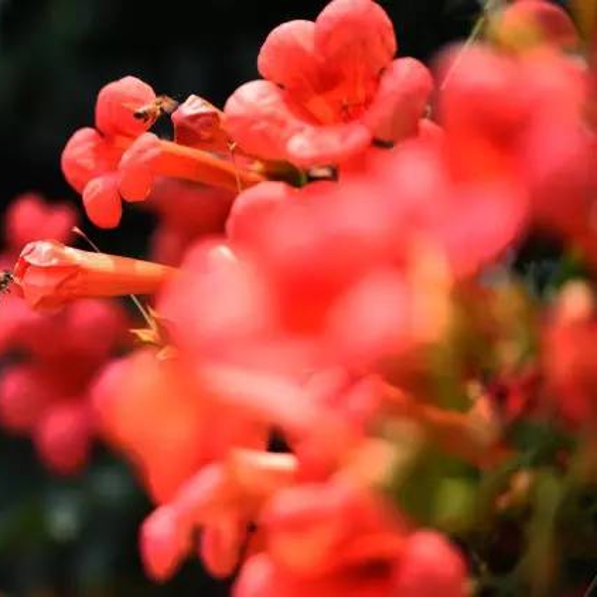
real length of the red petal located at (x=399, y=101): 2.3 cm
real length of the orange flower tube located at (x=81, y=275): 4.7 cm
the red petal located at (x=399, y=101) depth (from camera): 66.7 cm
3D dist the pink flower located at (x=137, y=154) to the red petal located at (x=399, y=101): 8.6 cm
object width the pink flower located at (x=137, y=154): 4.4 cm
